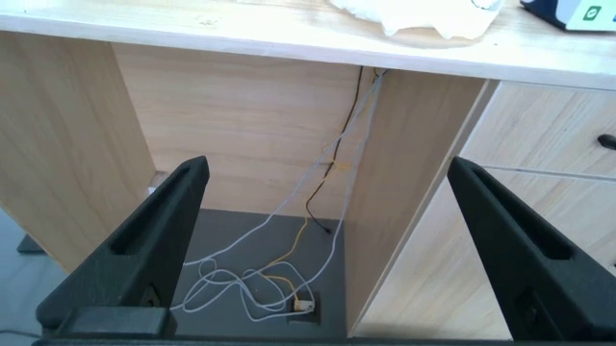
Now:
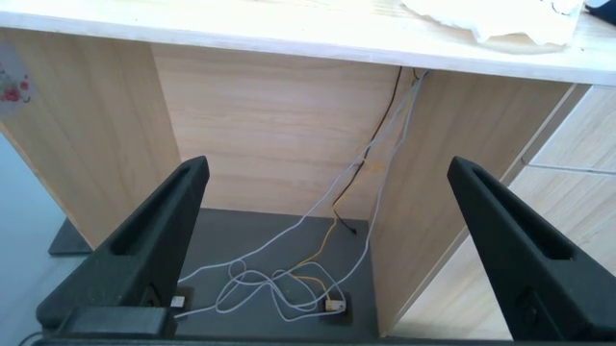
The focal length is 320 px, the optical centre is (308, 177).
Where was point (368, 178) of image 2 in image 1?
[339, 177]
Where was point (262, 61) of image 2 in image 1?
[223, 59]
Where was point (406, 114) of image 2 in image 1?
[371, 113]
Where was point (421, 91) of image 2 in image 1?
[381, 89]
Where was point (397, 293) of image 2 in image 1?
[360, 293]
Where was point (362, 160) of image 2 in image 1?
[332, 159]
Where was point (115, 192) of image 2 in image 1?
[69, 190]
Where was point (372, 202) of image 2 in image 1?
[345, 201]
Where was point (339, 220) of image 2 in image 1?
[312, 219]
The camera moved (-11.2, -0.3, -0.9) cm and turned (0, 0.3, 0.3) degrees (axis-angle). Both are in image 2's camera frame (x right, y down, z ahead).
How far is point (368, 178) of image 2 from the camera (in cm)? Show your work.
Same point in image 1: (339, 177)
Lens distortion: small
Corrected for the turn = (339, 177) rotated by (0, -0.3, -0.3) degrees = (337, 177)
Shift in x = 337 - 368 = -31 px
Pixels from centre = 337 - 308 = 29 px
Depth = (focal length · move right - pixels from centre · move ahead) / shift = (320 · (-11.2) - 29 · (-0.9)) / (-31) = (-3584 - (-26.1)) / (-31) = -3557.9 / (-31) = 114.8 cm
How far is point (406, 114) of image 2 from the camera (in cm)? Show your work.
Same point in image 1: (371, 113)
Lens distortion: small
Corrected for the turn = (371, 113) rotated by (0, -0.3, -0.3) degrees = (369, 113)
Shift in x = 369 - 406 = -37 px
Pixels from centre = 369 - 308 = 61 px
Depth = (focal length · move right - pixels from centre · move ahead) / shift = (320 · (-11.2) - 61 · (-0.9)) / (-37) = (-3584 - (-54.9)) / (-37) = -3529.1 / (-37) = 95.4 cm
